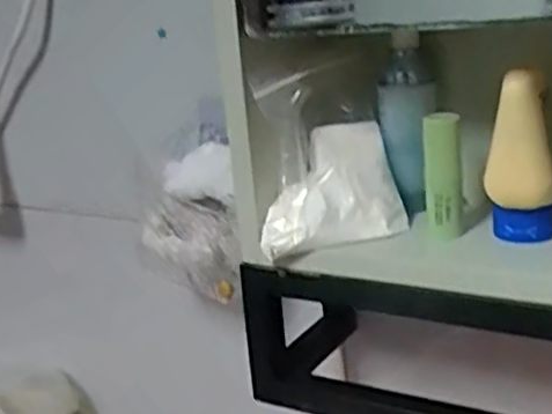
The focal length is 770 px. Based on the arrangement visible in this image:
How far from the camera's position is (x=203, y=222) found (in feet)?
1.843

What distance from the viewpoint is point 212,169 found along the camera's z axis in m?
0.568

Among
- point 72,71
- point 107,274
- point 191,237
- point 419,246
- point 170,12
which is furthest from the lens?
point 107,274

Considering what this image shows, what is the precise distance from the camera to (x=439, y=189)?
1.446ft

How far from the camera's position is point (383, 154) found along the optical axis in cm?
48.1

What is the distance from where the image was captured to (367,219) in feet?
1.526

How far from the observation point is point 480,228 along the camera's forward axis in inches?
18.01

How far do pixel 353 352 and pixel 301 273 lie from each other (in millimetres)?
166

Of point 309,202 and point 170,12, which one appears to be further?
point 170,12

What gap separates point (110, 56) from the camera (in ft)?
2.634

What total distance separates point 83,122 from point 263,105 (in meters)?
0.452

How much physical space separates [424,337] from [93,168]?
48.9 centimetres

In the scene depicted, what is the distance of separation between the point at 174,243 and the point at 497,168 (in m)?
0.254

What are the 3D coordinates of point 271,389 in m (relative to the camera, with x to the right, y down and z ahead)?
(-0.003, 0.121, 0.507)

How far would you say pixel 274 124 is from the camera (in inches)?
18.44

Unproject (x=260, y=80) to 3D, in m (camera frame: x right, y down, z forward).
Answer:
(-0.009, -0.077, 0.468)

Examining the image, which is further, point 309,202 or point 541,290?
point 309,202

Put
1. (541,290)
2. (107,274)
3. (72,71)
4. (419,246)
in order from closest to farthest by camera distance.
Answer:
(541,290) < (419,246) < (72,71) < (107,274)

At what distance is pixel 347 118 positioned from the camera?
0.489 meters

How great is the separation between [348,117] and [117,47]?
396mm

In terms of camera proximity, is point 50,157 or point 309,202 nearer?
point 309,202

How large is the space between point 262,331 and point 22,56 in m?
0.364

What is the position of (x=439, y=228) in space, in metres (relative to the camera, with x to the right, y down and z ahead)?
(0.098, 0.013, 0.459)
